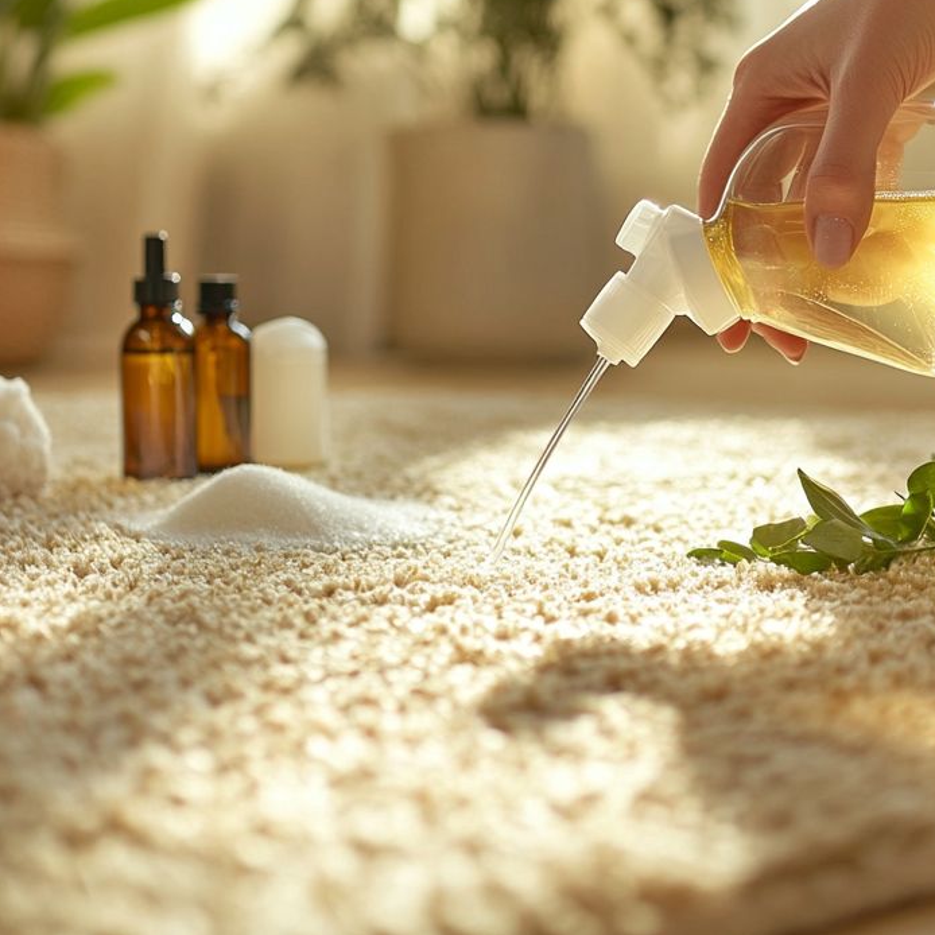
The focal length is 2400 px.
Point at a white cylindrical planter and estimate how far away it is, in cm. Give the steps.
Position in the image: (495, 239)
Endpoints: (485, 357), (503, 120)
Span in the image = sqrt((503 - 485)**2 + (357 - 120)**2) = 238 px
True span ~ 22.0 cm
Distance from the camera = focal length * true span / span in the image = 2400 * 22.0 / 238 = 221.8 cm
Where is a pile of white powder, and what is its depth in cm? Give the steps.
Position in the image: (284, 515)
Endpoints: (155, 518), (434, 518)
Span in the image = 434 - 155 = 279 px
True span ~ 12.3 cm
Distance from the camera = focal length * true span / span in the image = 2400 * 12.3 / 279 = 105.8 cm
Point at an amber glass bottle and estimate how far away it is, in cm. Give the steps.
Position in the image: (159, 375)
Endpoints: (155, 235), (159, 477)
Span in the image = sqrt((159 - 155)**2 + (477 - 235)**2) = 242 px
True span ~ 12.5 cm
Distance from the camera = focal length * true span / span in the image = 2400 * 12.5 / 242 = 124.0 cm
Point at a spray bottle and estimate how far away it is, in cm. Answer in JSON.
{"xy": [899, 271], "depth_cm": 95.9}
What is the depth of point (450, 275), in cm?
221.4
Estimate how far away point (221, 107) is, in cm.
257.5
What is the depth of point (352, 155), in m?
2.541
